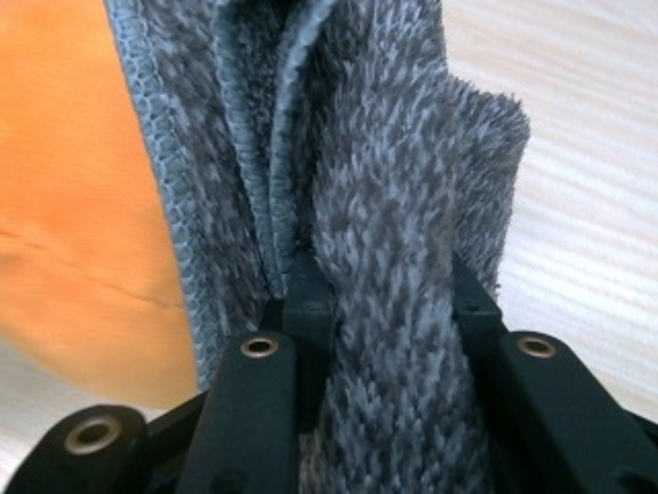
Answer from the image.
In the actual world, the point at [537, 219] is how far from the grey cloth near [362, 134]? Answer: About 15.6 centimeters apart.
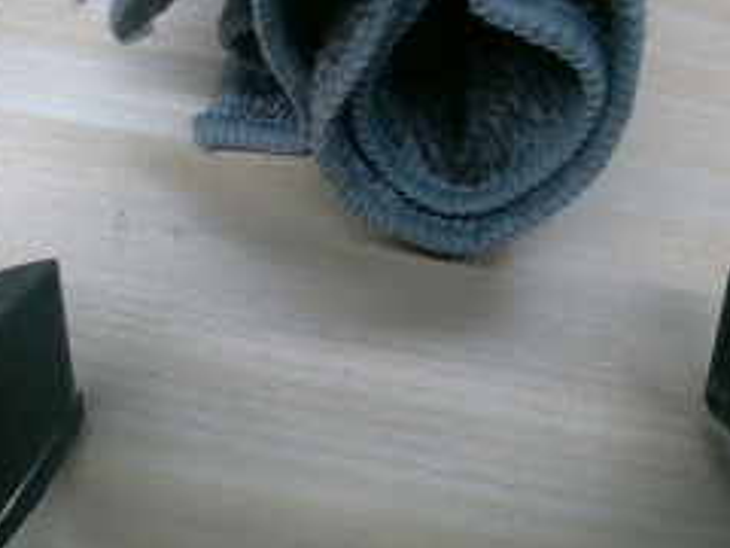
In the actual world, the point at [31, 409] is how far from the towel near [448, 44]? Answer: About 7.6 centimeters apart.
